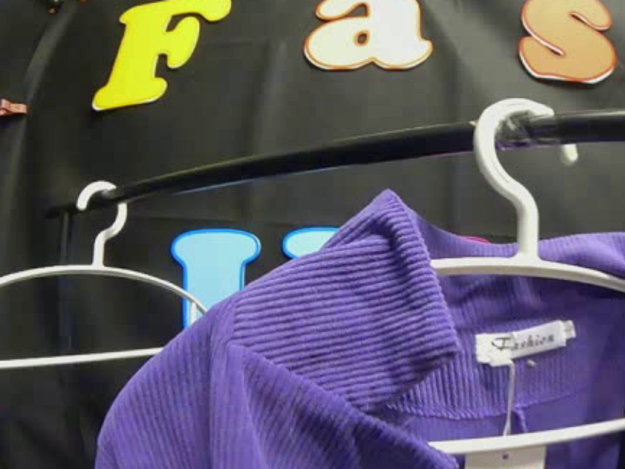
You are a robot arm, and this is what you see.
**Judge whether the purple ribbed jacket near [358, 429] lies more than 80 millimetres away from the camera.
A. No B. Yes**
B

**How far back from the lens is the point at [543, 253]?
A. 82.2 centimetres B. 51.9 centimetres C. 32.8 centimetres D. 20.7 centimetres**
D

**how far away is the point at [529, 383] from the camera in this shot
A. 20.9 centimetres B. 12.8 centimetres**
A

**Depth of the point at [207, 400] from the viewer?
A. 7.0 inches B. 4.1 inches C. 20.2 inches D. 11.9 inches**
A

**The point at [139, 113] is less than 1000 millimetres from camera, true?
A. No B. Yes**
B

